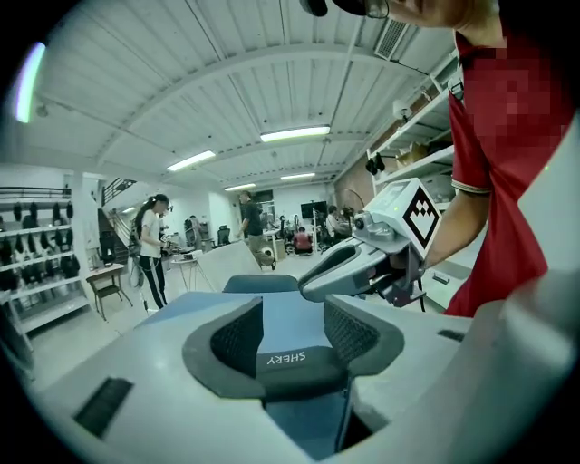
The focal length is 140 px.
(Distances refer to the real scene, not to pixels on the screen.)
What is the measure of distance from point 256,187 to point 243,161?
4.357 feet

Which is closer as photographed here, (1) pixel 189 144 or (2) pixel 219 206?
(1) pixel 189 144

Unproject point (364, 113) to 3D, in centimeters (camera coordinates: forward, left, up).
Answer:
(199.6, -142.8, 226.4)

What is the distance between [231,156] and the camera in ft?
9.838

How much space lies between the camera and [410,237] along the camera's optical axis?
0.386 ft

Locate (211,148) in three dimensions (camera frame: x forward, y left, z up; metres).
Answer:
(2.699, 1.886, 1.940)

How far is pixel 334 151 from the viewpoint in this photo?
365.0 cm

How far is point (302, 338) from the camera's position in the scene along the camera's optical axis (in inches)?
9.25

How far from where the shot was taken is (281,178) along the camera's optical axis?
4764 millimetres

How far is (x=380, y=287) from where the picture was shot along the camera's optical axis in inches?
5.35

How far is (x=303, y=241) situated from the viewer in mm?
3870

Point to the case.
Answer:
(287, 360)

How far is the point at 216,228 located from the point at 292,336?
5107 millimetres

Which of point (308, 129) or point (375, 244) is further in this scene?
point (308, 129)

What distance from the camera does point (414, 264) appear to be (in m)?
0.118

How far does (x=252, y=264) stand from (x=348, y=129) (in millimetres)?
3385

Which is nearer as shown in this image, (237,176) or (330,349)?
(330,349)

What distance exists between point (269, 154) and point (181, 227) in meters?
3.998
